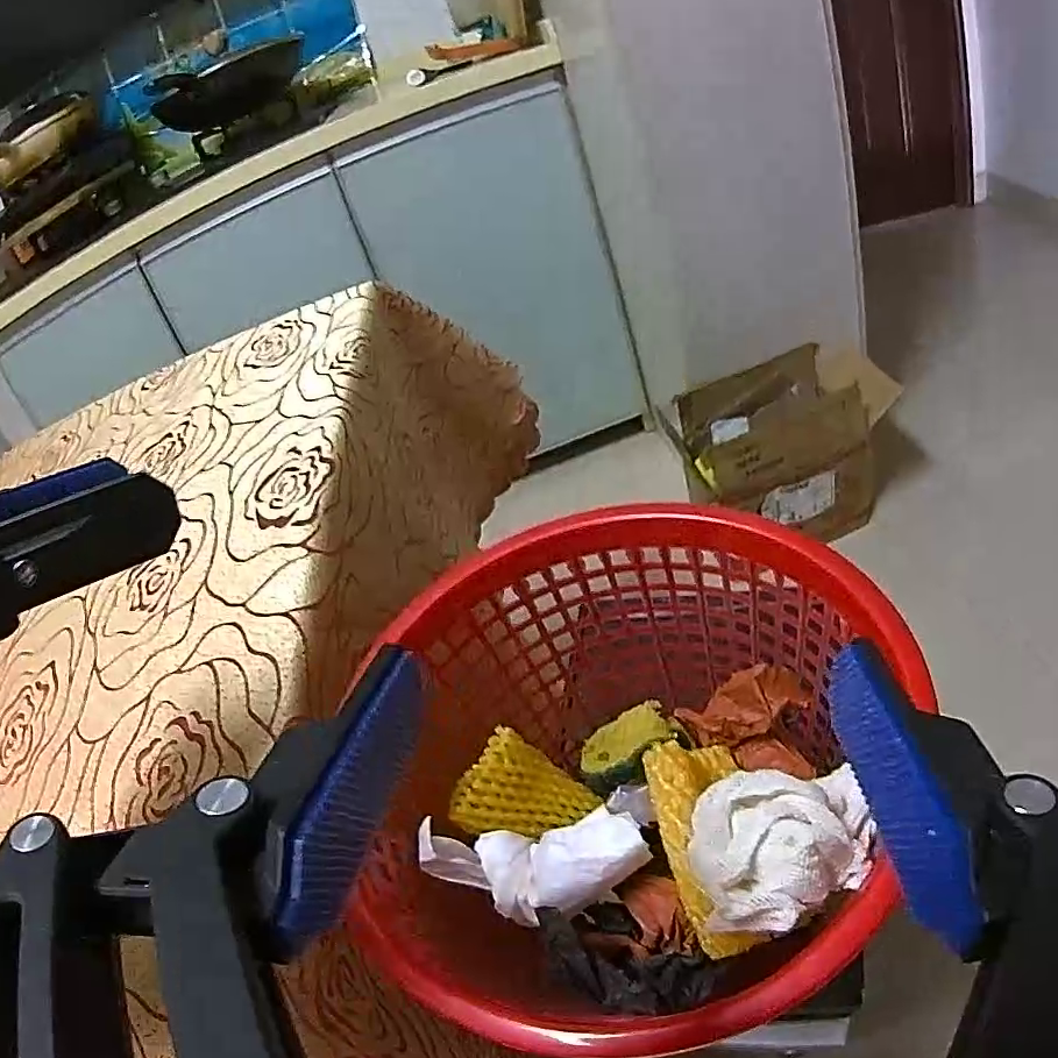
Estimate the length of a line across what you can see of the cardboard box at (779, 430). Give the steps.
Actual span ≈ 31.0 cm
Endpoints: (675, 405), (872, 453)
Span in pixels = √((872 - 675)² + (453 - 405)²) = 203 px
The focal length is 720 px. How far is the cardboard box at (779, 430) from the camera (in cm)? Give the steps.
Distance = focal length × actual span / span in pixels = 720 × 31.0 / 203 = 110.0 cm
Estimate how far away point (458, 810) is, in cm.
26.4
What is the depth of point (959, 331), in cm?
148.7
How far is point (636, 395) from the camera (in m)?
1.388
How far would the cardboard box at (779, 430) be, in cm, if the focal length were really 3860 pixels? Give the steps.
Distance = focal length × actual span / span in pixels = 3860 × 31.0 / 203 = 589.5 cm
